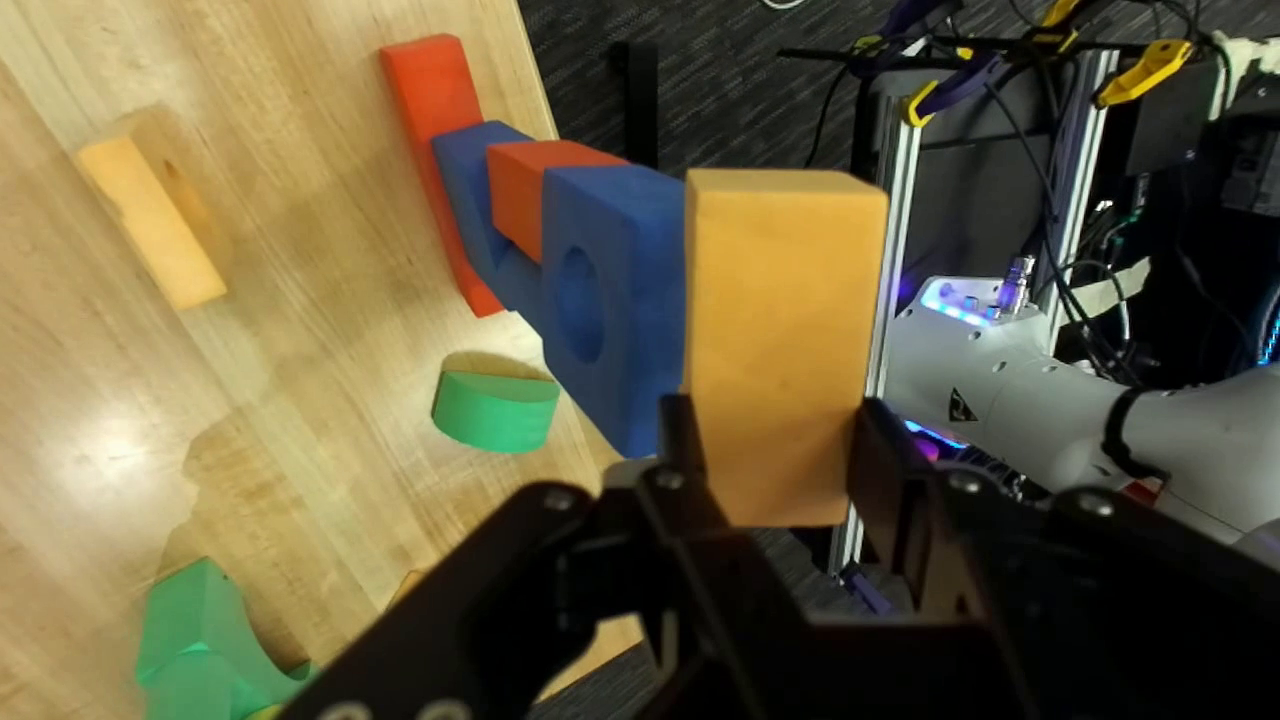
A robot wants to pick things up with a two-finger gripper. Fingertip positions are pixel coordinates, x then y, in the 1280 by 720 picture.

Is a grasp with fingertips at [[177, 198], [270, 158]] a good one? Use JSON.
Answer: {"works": false, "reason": "finger_hits_object"}

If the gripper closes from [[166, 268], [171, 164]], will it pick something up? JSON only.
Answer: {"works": false, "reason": "too_narrow"}

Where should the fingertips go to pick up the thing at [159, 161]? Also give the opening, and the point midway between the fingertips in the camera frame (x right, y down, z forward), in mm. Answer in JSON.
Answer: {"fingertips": [[114, 228], [212, 191]], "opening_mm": 44, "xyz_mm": [-220, -70, 339]}

